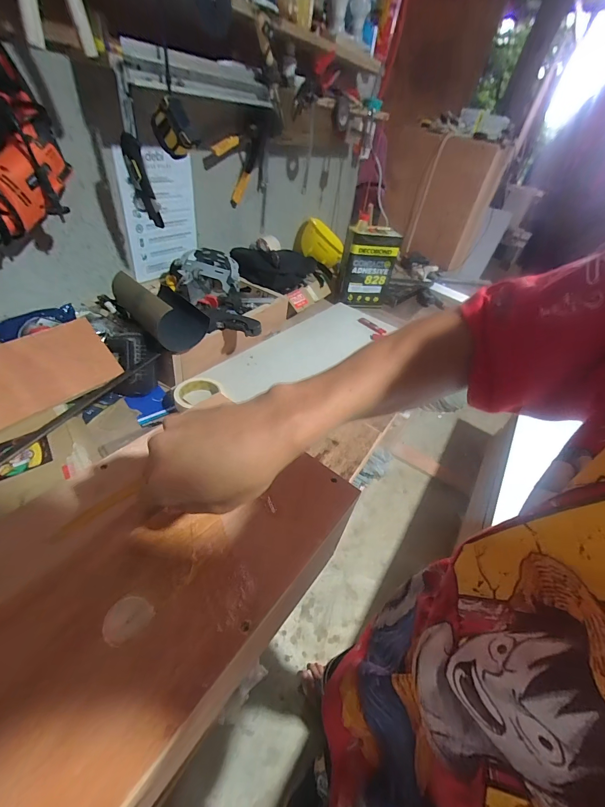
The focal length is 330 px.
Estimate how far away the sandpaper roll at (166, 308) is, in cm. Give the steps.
Endpoints: (113, 277), (200, 342)
True size ~ 23.4 cm
Size in pixels = sqrt((200 - 113)**2 + (342 - 277)**2) = 109 px
Depth = focal length * true size / size in pixels = 330 * 23.4 / 109 = 70.8 cm
